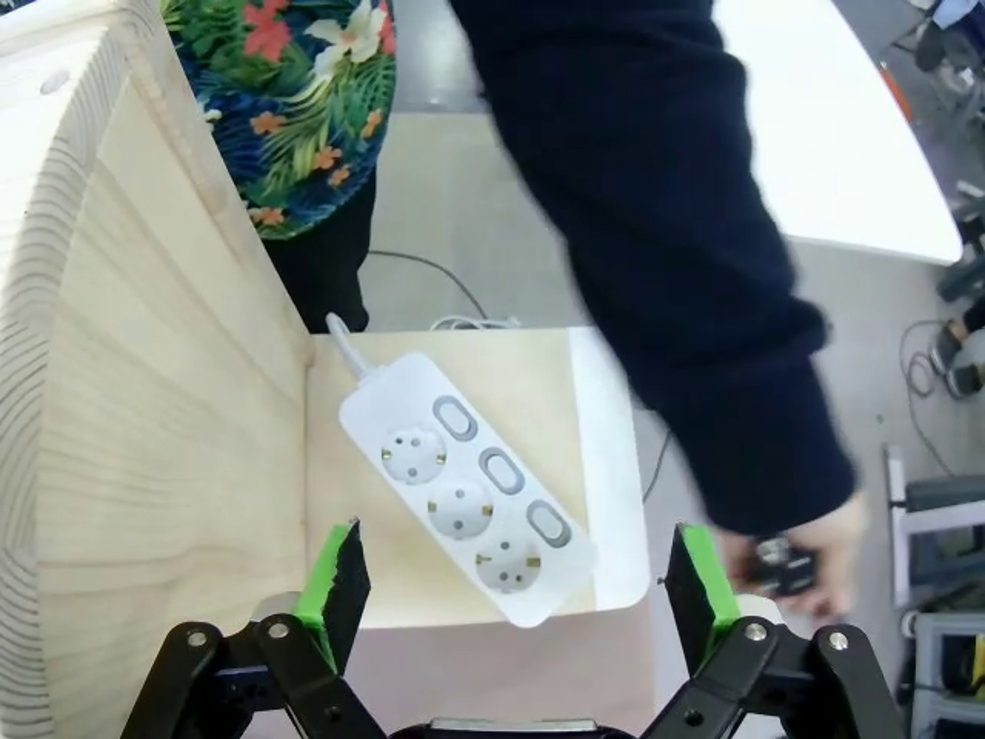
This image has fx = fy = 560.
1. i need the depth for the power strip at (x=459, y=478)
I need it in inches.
12.8 in.
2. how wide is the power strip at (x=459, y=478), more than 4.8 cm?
Yes.
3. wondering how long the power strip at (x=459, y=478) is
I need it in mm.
179 mm.
